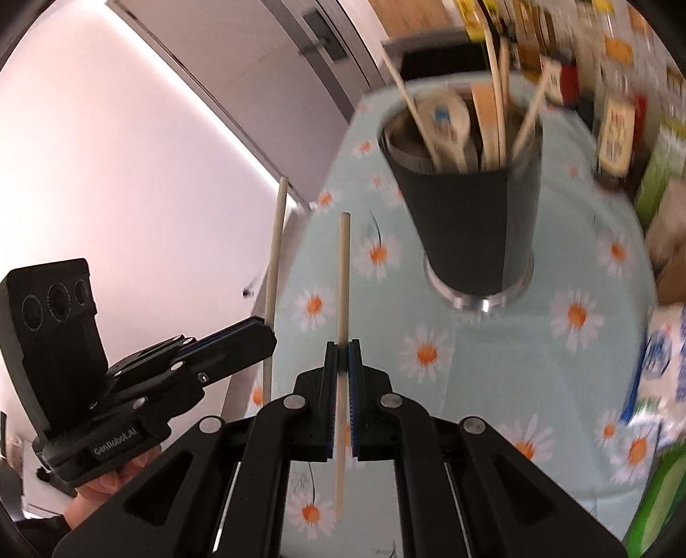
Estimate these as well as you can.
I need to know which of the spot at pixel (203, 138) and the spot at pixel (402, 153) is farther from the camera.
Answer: the spot at pixel (203, 138)
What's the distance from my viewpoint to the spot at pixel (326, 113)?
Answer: about 1.16 meters
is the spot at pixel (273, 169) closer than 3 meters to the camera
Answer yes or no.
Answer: yes
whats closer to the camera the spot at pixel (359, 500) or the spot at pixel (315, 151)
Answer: the spot at pixel (359, 500)
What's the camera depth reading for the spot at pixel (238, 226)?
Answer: about 1.53 meters
